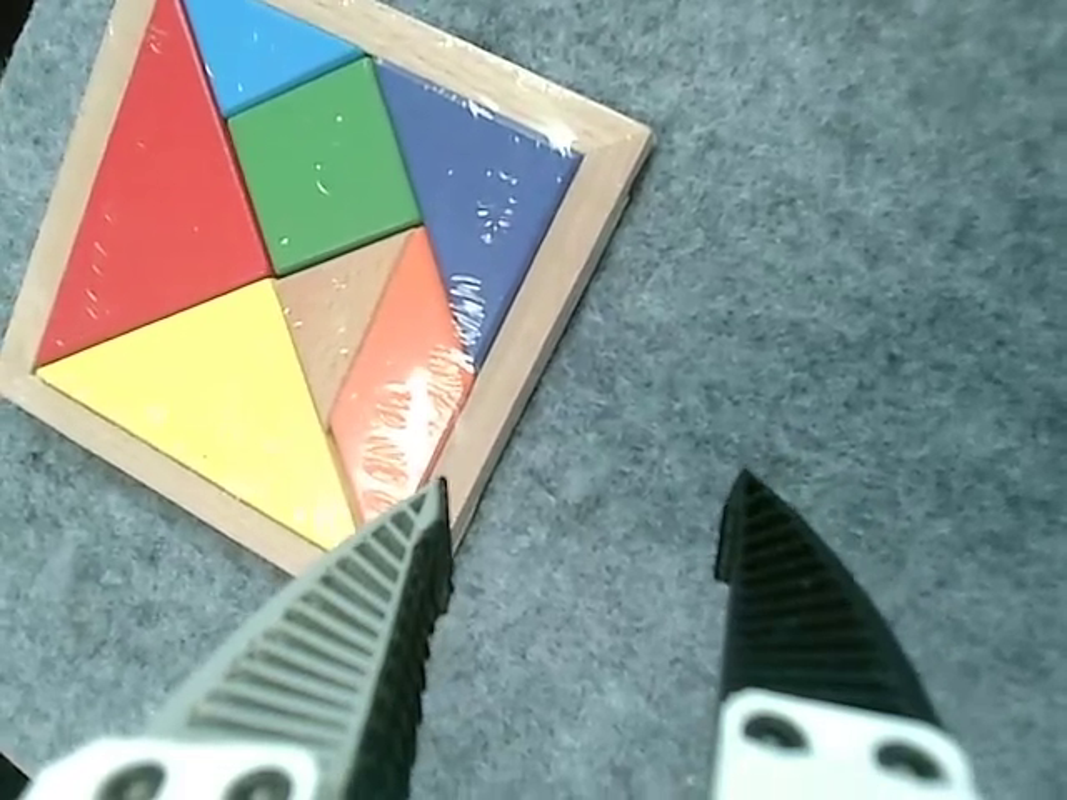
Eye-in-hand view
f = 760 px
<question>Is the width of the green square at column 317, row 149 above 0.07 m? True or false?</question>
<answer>false</answer>
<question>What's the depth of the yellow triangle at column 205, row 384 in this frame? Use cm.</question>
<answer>Roughly 16.5 cm.</answer>
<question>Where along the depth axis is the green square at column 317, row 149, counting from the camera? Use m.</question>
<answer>Looks like 0.152 m.</answer>
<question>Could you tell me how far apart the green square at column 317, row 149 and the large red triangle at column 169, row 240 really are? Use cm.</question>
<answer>Roughly 3.9 cm in a straight line.</answer>
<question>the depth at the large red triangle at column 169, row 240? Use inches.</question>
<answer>Close to 6.4 in.</answer>
